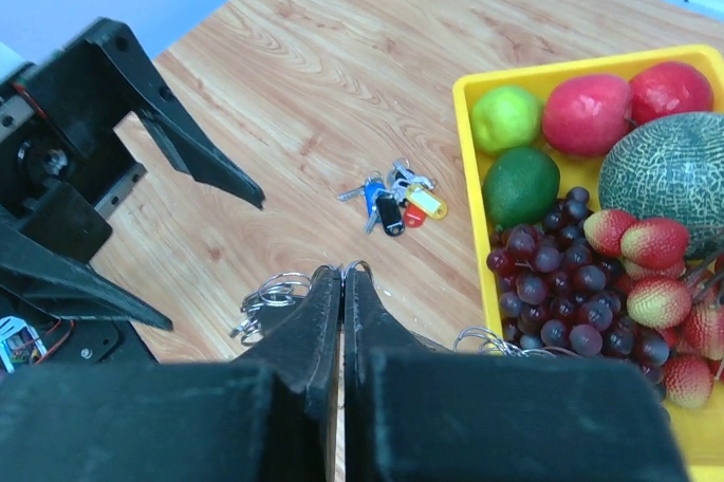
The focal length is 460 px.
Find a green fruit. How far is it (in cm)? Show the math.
Location: (519, 190)
Edge pixels: (482, 194), (559, 177)
Span in pixels = √((559 - 482)² + (194 - 177)²) = 79 px
Physical span ≈ 6.8 cm
Distance from the camera = focal length × physical span / span in pixels = 460 × 6.8 / 79 = 39.6 cm
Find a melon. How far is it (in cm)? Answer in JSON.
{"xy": [693, 169], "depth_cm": 31.8}
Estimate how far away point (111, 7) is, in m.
0.650
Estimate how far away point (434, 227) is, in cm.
46.9
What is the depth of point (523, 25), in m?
0.570
